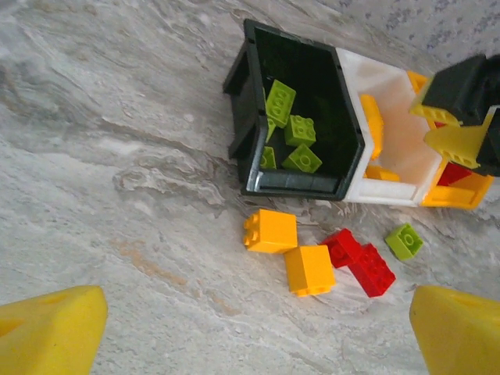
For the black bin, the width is 13 cm.
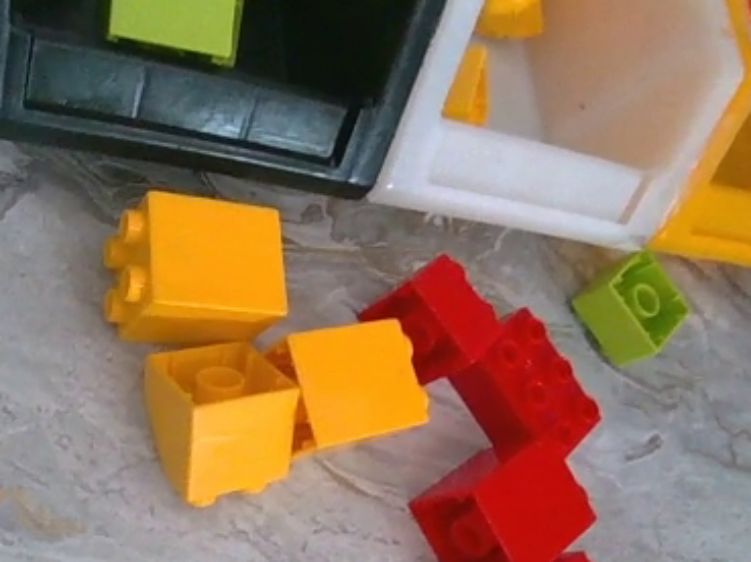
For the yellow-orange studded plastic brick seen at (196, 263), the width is 5 cm.
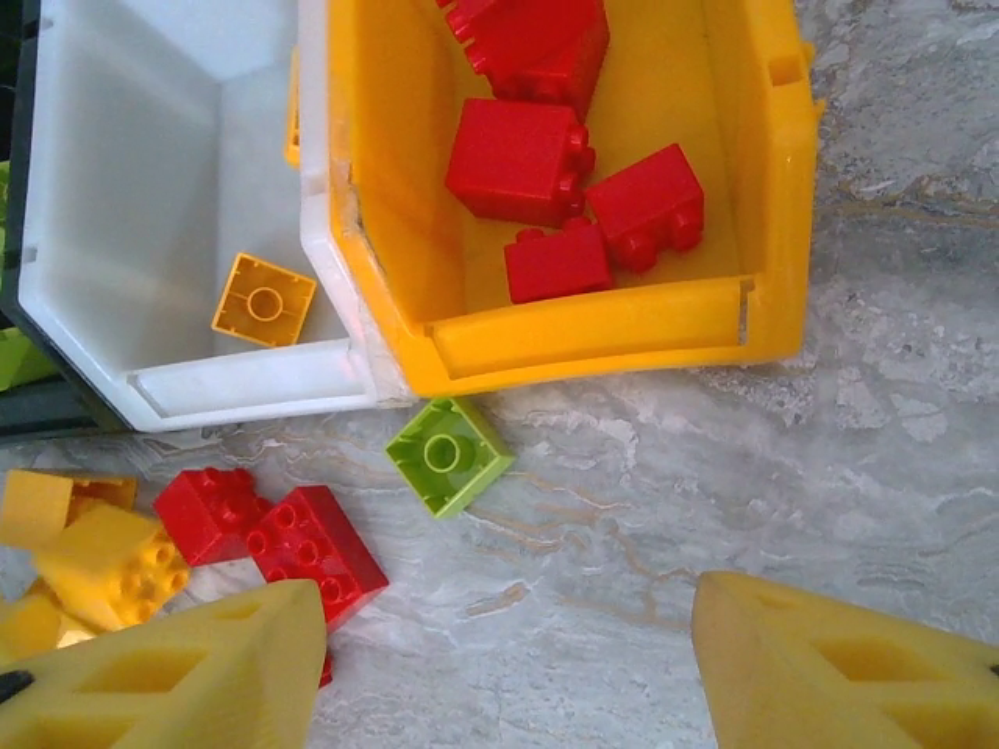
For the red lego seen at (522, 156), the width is 5 cm.
